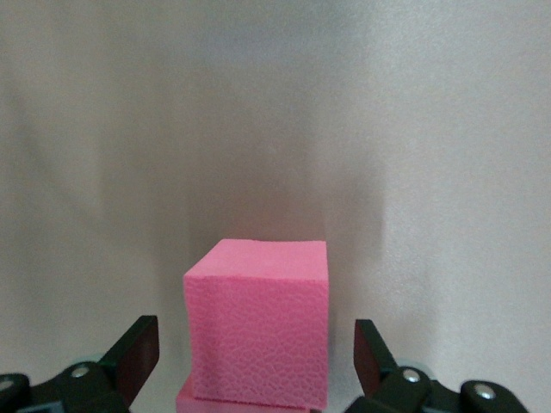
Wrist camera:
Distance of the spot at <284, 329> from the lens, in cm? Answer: Estimated at 13.8 centimeters.
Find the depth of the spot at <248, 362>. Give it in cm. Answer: The depth is 14.3 centimeters.
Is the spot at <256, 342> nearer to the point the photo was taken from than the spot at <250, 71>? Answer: yes
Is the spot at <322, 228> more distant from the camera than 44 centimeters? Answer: no
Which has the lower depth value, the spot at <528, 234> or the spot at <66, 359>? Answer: Looks like the spot at <528, 234>.
